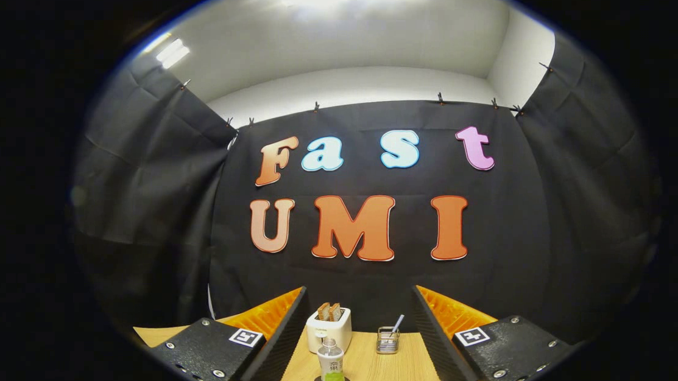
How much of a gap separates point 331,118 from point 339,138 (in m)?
0.223

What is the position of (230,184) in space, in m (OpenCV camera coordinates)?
(-0.710, -0.058, 1.171)

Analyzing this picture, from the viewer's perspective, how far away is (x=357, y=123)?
1.079 m

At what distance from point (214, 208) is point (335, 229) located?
0.878 m

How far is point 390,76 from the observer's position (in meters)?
1.746

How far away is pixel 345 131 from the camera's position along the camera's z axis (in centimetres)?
107.1

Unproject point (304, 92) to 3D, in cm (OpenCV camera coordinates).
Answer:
(-38.5, -117.8, 184.7)

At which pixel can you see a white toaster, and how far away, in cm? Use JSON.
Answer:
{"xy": [329, 328], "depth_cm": 44.5}

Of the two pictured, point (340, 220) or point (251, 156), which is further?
point (251, 156)

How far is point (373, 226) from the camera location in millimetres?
767

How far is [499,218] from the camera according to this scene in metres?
0.635

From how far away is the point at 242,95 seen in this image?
7.278ft

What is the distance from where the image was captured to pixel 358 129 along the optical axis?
3.445ft

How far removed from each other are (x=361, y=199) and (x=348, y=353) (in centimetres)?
68.5

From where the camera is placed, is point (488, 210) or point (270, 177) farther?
point (270, 177)

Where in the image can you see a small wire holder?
[387,340]

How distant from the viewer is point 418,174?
82.0 centimetres

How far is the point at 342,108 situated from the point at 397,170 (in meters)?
0.660

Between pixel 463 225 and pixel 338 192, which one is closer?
pixel 463 225
